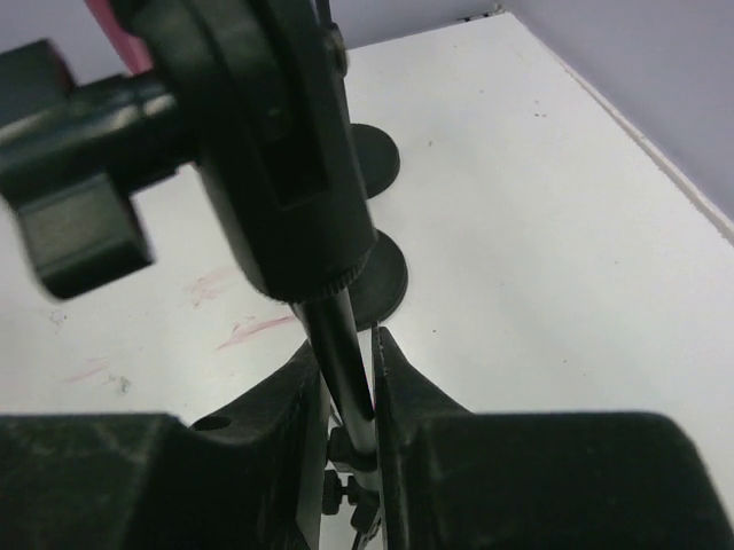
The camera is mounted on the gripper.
Pixel [187, 194] is how far from the camera? 19 inches, roughly.
More than 10 inches between the camera and pixel [426, 30]? Return a boolean. True
Please tell me the depth of pixel [291, 292] as seen from the camera. Pixel [291, 292] sits about 3 inches away.
Pixel [196, 305] is how far from the camera? Estimated at 16 inches.
Need the farther of pixel [64, 347] and pixel [252, 391] from the camera. Pixel [64, 347] is farther.
